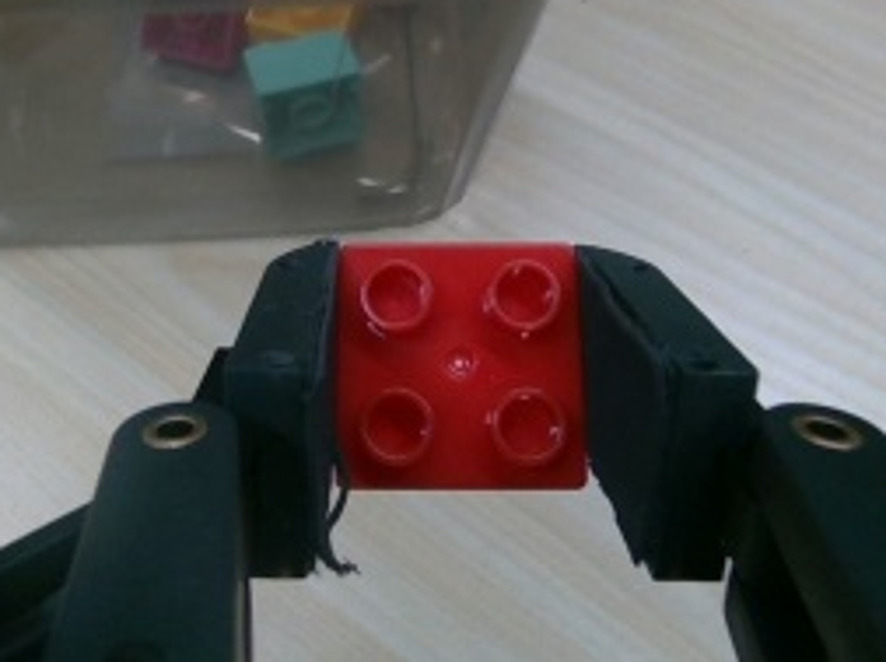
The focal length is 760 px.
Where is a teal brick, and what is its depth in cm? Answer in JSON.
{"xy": [302, 71], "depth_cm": 15.6}
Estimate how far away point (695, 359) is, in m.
0.073
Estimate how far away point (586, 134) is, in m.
0.261
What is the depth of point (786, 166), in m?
0.257
